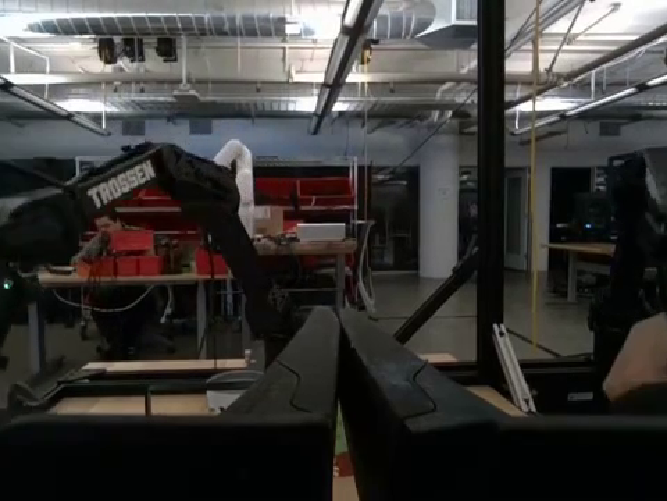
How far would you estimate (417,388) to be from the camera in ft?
0.220

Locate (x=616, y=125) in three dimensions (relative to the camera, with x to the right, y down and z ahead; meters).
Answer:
(2.986, -1.317, 4.951)

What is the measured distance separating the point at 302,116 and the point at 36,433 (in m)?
5.034

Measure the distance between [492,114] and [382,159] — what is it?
419.7cm

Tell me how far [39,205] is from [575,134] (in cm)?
546.8

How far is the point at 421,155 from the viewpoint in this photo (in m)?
4.919

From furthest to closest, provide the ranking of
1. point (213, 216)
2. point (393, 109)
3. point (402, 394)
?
point (393, 109)
point (213, 216)
point (402, 394)

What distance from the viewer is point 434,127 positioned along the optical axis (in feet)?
16.174

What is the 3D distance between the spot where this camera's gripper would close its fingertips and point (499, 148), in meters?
0.725

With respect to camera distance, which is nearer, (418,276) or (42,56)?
(42,56)

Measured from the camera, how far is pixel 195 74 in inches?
154.60

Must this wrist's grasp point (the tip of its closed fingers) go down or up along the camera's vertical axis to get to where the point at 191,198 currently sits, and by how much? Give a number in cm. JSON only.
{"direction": "up", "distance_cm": 8.8}

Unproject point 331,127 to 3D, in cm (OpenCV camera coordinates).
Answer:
(-3.1, -132.9, 489.4)

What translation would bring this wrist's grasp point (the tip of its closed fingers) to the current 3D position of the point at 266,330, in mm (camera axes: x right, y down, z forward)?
(-115, 111, 625)

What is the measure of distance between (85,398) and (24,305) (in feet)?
1.433

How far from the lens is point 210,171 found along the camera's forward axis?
1.883 feet

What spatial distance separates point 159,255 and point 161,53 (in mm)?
1755

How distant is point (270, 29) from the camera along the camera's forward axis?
326.0 cm

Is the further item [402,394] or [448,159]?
[448,159]

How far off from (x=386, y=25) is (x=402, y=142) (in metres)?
1.819

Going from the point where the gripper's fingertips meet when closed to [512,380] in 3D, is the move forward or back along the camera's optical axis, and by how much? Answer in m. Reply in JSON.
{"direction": "forward", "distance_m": 0.635}

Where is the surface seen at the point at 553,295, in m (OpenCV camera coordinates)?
(2.407, 0.498, 5.081)

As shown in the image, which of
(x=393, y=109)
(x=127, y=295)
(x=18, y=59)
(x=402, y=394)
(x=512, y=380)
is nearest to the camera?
(x=402, y=394)

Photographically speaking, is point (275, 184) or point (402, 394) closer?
point (402, 394)

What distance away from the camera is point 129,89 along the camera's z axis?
13.712ft

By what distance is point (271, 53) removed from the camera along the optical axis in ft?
13.086

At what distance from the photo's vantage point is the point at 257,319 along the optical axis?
2.378 ft
